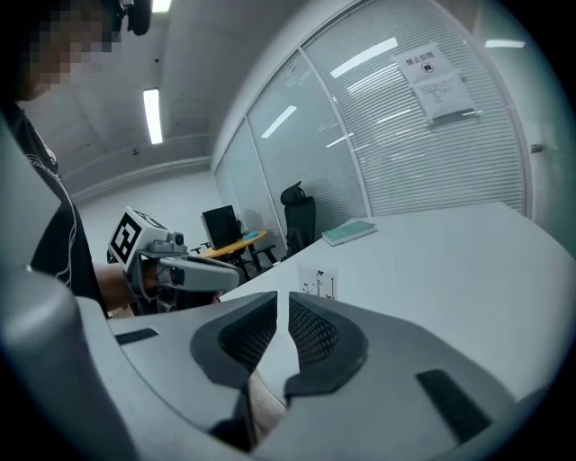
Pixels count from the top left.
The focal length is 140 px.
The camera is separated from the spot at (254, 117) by 153.4 centimetres.
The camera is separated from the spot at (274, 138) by 140.7 centimetres.
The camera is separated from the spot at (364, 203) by 92.0 centimetres.
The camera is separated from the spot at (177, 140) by 231.3 centimetres.
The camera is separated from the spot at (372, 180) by 81.1 centimetres.
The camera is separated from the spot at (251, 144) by 176.5 centimetres.
